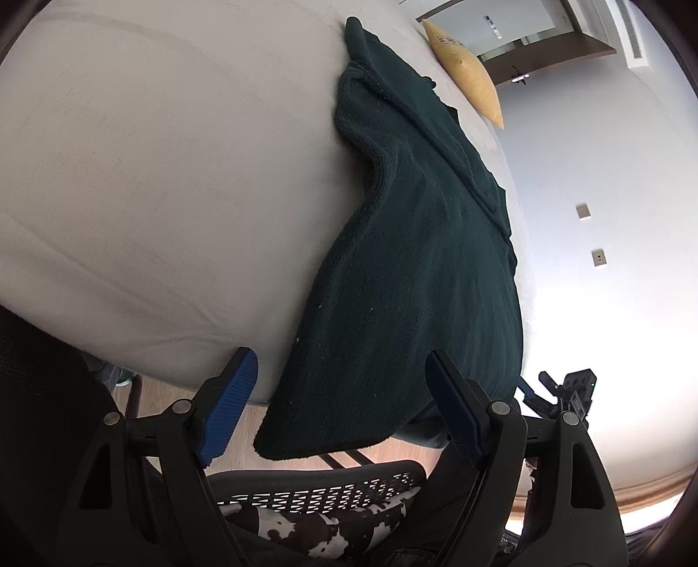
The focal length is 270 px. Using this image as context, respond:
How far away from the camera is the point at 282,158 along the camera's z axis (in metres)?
0.149

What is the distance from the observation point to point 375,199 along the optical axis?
0.179 metres

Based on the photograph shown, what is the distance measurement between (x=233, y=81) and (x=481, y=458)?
232mm

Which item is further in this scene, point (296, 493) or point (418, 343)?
point (296, 493)

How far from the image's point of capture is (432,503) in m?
0.322

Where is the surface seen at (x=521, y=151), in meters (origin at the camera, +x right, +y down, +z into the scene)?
(1.409, -1.026, 1.559)

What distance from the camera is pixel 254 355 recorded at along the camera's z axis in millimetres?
114

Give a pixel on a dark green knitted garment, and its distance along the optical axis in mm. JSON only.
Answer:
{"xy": [414, 261], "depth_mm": 214}

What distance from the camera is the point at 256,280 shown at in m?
0.126

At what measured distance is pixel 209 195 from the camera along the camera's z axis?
114 mm

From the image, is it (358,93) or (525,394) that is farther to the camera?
(525,394)

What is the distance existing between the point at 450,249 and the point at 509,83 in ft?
8.250

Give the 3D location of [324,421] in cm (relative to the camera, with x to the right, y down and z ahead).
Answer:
(-0.8, 7.6, 13.9)

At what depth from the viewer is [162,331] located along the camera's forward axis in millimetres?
94

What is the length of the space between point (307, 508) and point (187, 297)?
0.332 meters

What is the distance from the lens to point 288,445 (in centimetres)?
12.2

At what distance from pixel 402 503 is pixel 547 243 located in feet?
5.957

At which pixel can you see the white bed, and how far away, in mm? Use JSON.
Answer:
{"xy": [153, 174], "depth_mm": 94}

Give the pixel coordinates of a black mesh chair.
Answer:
[323,484]
